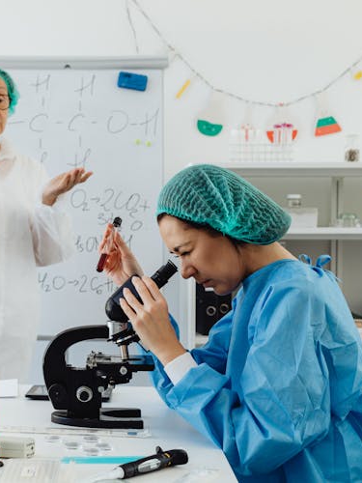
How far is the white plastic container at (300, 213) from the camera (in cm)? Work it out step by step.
Opposite edges: (300, 194), (300, 228)
Actual size ≈ 14.4 cm
Size in the image = 228 - 194 = 34 px
Focal length ≈ 670 px
Distance = focal length × actual size / size in the image = 670 × 14.4 / 34 = 283.8 cm
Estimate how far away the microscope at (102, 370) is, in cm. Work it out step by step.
Opposite edges: (168, 260), (131, 429)
Actual size ≈ 37.9 cm
Size in the image = √((168 - 131)² + (429 - 260)²) = 173 px
Distance = focal length × actual size / size in the image = 670 × 37.9 / 173 = 146.8 cm
